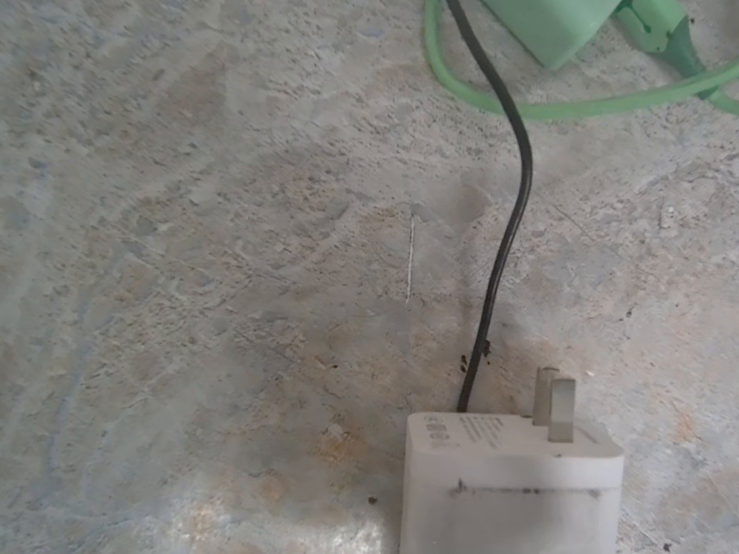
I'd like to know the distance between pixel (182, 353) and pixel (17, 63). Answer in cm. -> 7.7 cm
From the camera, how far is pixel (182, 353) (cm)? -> 13.4 cm
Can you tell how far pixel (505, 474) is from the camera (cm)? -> 10.2 cm
